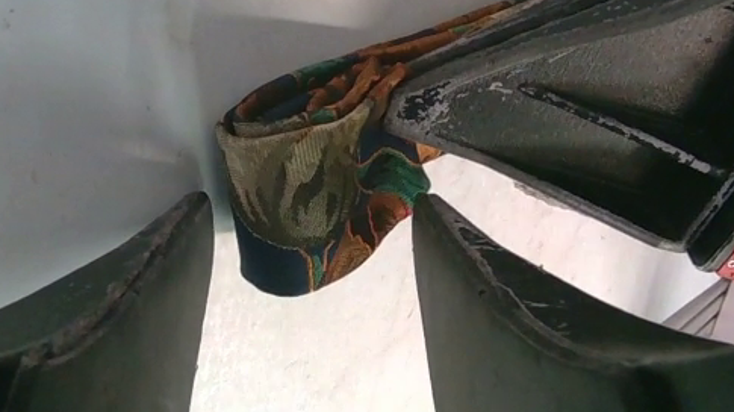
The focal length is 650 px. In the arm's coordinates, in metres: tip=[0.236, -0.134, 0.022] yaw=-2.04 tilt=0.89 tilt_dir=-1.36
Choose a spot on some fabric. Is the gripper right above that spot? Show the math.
Fabric: at (329, 179)
Where the gripper would land: (302, 204)
Error right in the picture ≈ -0.001 m
Error up in the picture ≈ 0.010 m
Picture right, in the arm's axes = (cos(yaw), sin(yaw)) = (cos(-2.04), sin(-2.04)) = (-0.452, -0.892)
Picture up, in the arm's axes = (-sin(yaw), cos(yaw)) = (0.892, -0.452)
Move = error right × picture right + error up × picture up = -0.001 × (-0.452, -0.892) + 0.010 × (0.892, -0.452) = (0.009, -0.004) m
New position = tip + move = (0.236, -0.134) + (0.009, -0.004) = (0.245, -0.138) m
Distance to move = √(0.009² + (-0.004)²) = 0.010 m
Lined up (within 0.02 m)? 0.010 < 0.02, so yes
